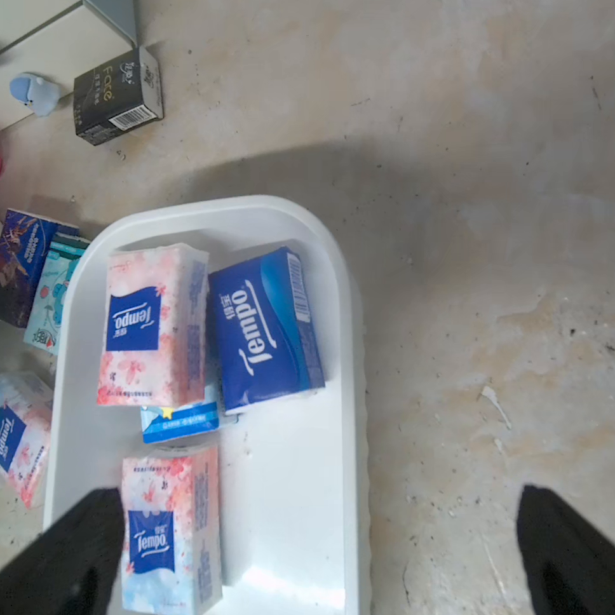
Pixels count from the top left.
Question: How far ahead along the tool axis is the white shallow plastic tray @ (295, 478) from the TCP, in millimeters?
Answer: I'd say 102 mm.

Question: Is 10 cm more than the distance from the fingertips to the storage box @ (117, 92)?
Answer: No.

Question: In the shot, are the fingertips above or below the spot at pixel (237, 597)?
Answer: In the shot, the fingertips are above the spot at pixel (237, 597).

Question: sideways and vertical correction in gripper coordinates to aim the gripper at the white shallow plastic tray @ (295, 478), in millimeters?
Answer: Move 5 mm left and 115 mm down.

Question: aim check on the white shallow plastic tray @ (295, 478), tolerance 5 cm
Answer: No.

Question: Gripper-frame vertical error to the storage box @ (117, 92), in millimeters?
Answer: Move the gripper 59 mm up.

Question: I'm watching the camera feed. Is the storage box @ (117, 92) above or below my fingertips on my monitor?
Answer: The storage box @ (117, 92) appears above the fingertips in the shot.

